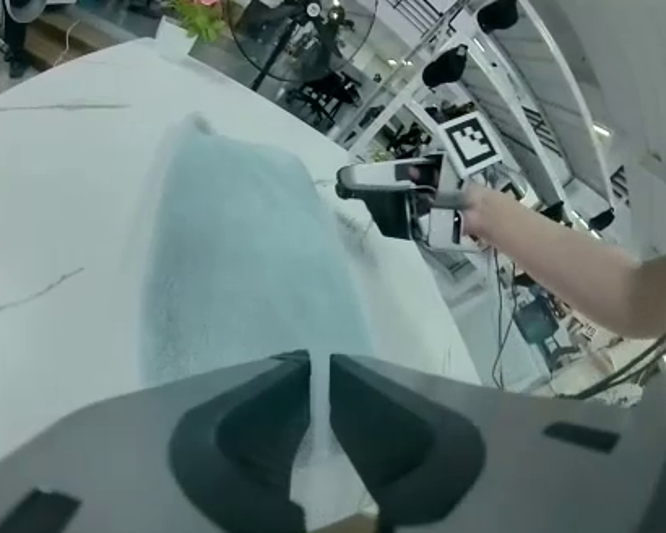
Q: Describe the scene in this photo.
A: A pale cloth lies on a white marbled table, with the dark jaws of a gripper in the foreground. A person's bare arm reaches in from the right, holding another device with a black-and-white square marker on it. Behind the table are a fan, some flowers and a cluttered room with cables and equipment.
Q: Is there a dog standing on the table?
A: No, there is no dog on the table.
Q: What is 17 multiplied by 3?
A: 51
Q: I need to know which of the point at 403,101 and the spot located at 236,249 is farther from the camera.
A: The point at 403,101
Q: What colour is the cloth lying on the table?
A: The cloth is light blue.
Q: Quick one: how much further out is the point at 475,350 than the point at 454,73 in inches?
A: About 20.7 in
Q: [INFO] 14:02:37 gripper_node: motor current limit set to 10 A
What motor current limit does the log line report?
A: 10 A
